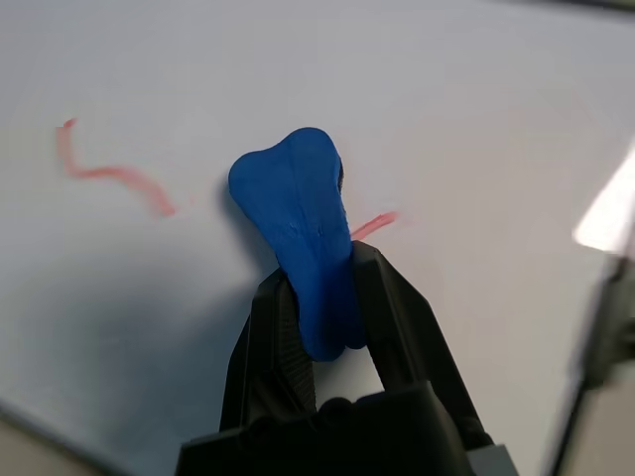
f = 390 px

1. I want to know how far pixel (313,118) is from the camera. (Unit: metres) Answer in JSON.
{"estimate_m": 0.157}
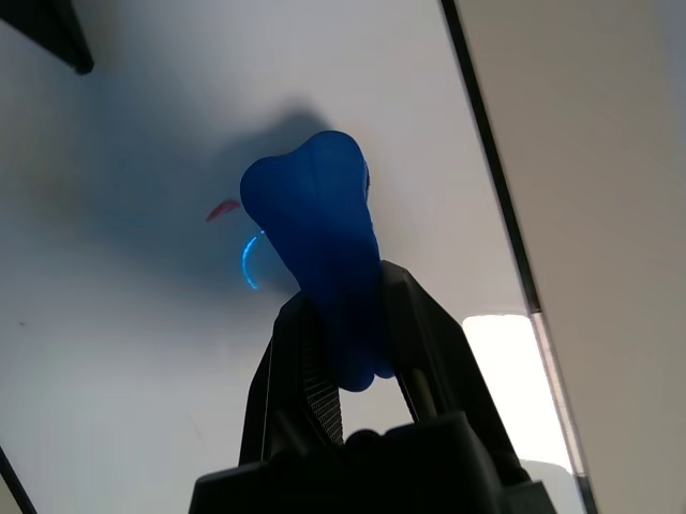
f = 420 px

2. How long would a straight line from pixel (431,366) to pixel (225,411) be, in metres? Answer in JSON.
{"estimate_m": 0.132}
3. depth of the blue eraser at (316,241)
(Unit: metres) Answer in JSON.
{"estimate_m": 0.120}
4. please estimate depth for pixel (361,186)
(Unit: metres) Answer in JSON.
{"estimate_m": 0.122}
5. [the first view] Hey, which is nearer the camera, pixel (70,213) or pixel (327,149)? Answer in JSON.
{"estimate": "pixel (327,149)"}
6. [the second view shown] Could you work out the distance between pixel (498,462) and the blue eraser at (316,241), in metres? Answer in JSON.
{"estimate_m": 0.072}
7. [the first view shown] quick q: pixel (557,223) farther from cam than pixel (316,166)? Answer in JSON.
{"estimate": true}
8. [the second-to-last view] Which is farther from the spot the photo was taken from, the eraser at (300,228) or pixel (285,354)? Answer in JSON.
{"estimate": "eraser at (300,228)"}
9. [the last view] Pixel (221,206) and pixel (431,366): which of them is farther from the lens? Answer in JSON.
{"estimate": "pixel (221,206)"}
